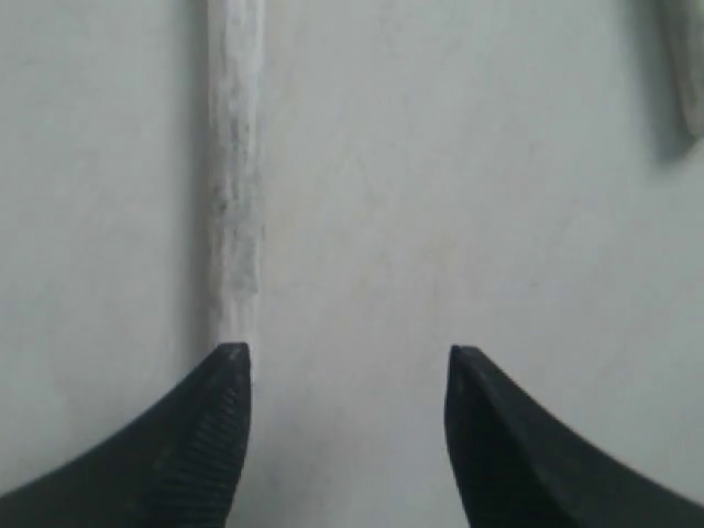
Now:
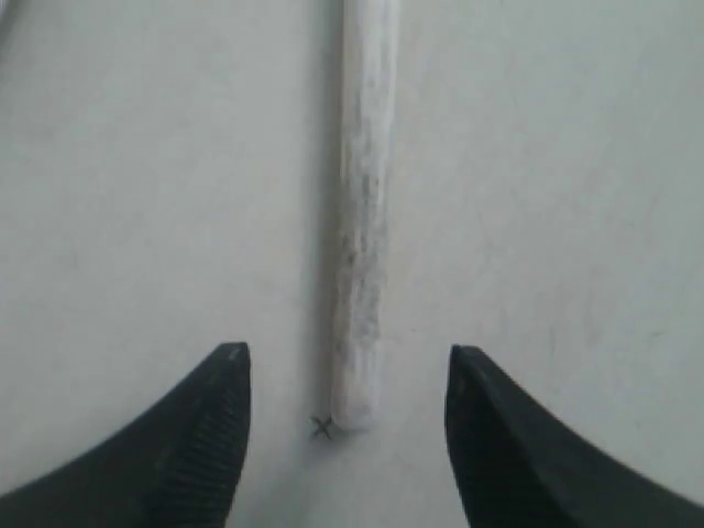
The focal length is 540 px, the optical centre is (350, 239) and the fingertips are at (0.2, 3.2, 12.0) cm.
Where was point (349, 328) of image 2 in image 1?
[222, 281]
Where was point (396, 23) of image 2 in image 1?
out of view
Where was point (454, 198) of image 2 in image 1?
[331, 146]
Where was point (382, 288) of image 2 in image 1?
[258, 239]
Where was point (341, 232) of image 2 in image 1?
[211, 181]
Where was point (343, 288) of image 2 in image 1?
[216, 239]
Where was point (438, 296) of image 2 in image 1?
[319, 247]
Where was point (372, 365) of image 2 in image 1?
[249, 320]
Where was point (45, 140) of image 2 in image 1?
out of view
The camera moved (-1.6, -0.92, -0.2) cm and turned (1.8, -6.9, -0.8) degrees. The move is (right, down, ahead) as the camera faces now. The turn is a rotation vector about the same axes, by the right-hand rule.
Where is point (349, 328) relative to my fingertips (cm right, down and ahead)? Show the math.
In image 1: (222, 281)
Lens distortion: small
Corrected for the turn = (222, 281) rotated by (-1.8, 6.9, 0.8) degrees = (288, 296)
Disparity in x = 288 − 349 = -61 px
Pixels from centre = 288 − 350 = -62 px
Depth = (focal length × move right − pixels from centre × move ahead) ÷ disparity = (540 × (-1.6) − (-62) × (-0.2)) ÷ (-61) = (-864 − 12.4) ÷ (-61) = -876.4 ÷ (-61) = 14.4 cm
Right of the camera = (x − centre x) × depth ÷ focal length = (349 − 350) × 14.4 ÷ 540 = 0.0 cm
Down from the camera = (y − centre y) × depth ÷ focal length = (328 − 239) × 14.4 ÷ 540 = 2.4 cm
Offset = (right, down, depth) − fingertips = (0.0, 2.4, 14.4) − (0.2, 3.2, 12.0) = (-0.2, -0.8, 2.4) cm
Between the fingers? no
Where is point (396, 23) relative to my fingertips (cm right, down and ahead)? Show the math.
In image 1: out of view, so can't triangulate
Estimated depth ≈ 13.7 cm
Right of the camera = (x − centre x) × depth ÷ focal length = (396 − 350) × 13.7 ÷ 540 = 1.2 cm
Down from the camera = (y − centre y) × depth ÷ focal length = (23 − 239) × 13.7 ÷ 540 = -5.5 cm
Offset = (right, down, depth) − fingertips = (1.2, -5.5, 13.7) − (0.2, 3.2, 12.0) = (1.0, -8.7, 1.7) cm
Between the fingers? no
